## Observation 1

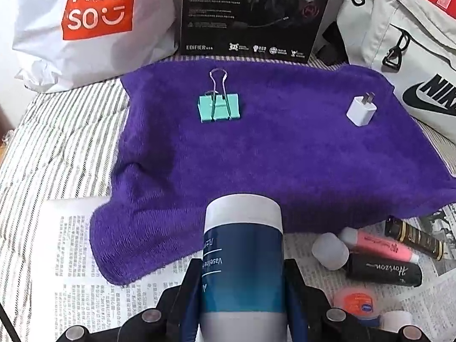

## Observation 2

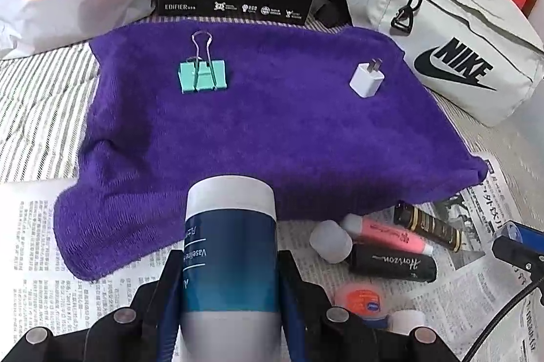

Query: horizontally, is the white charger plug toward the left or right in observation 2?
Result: right
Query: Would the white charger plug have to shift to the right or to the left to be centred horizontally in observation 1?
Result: left
